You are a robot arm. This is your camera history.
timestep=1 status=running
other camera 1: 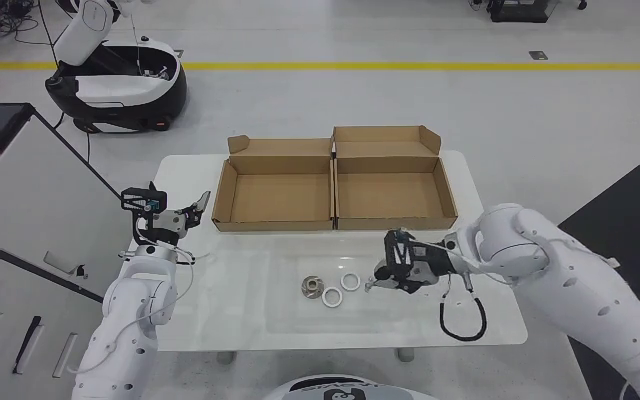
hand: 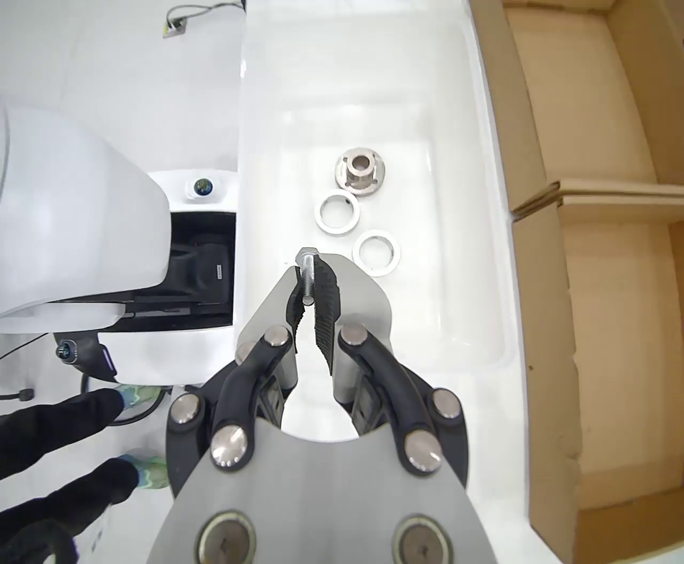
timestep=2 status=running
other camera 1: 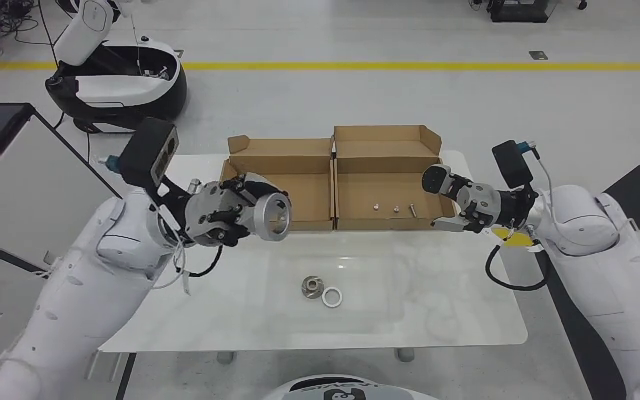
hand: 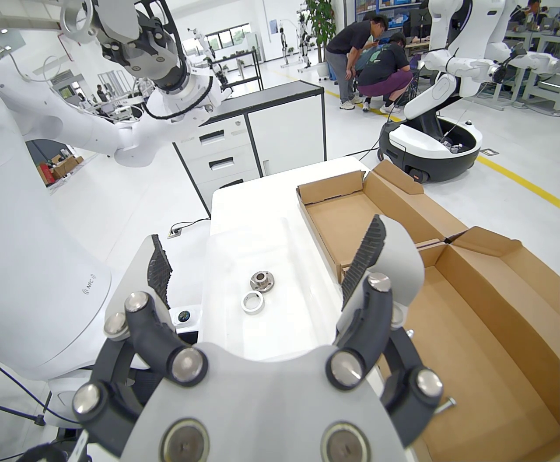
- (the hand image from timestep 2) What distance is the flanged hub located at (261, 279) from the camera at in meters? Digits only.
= 0.487
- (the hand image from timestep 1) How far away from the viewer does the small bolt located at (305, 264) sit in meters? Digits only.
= 0.126
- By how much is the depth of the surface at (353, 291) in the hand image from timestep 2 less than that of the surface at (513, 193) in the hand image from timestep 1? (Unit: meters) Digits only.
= 0.168
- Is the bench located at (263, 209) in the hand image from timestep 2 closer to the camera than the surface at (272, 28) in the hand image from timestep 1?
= no
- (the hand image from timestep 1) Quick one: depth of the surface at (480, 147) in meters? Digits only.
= 0.288
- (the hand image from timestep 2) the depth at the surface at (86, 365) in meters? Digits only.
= 0.332
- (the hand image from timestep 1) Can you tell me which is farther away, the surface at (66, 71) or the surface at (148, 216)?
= surface at (66, 71)
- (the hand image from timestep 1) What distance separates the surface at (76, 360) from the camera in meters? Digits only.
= 0.601
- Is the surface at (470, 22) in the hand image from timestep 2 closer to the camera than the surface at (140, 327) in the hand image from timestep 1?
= no
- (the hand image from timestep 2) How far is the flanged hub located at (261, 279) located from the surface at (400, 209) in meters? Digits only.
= 0.387
